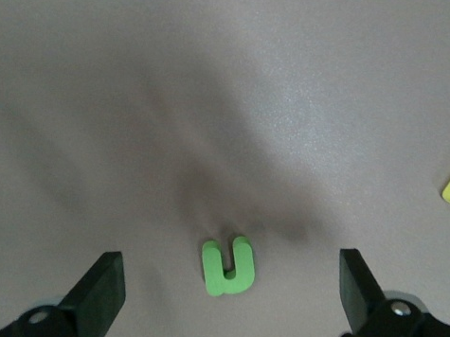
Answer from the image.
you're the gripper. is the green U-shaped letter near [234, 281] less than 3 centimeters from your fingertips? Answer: Yes
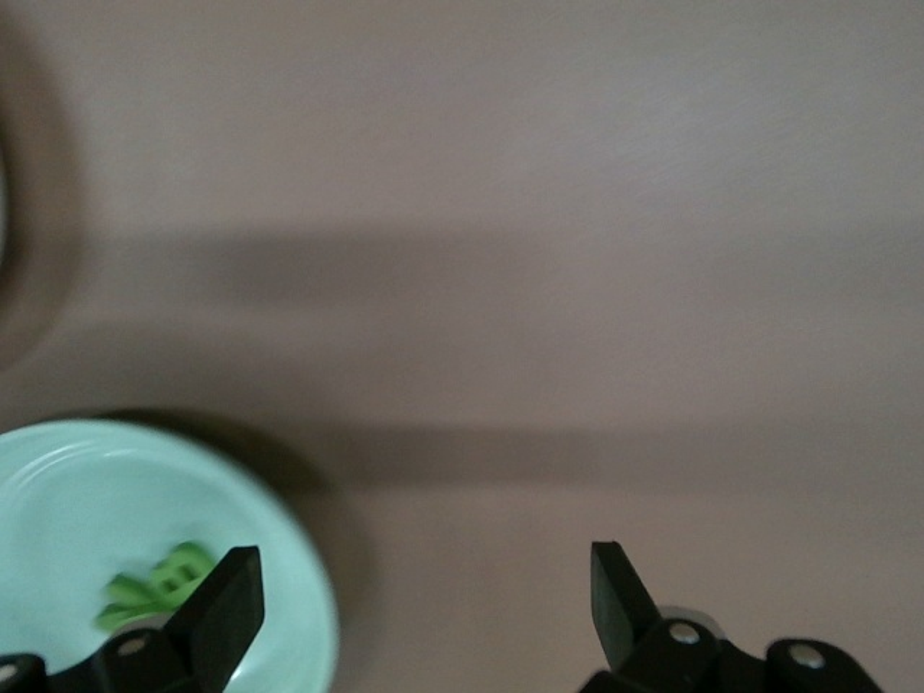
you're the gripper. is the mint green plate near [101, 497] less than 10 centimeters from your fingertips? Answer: No
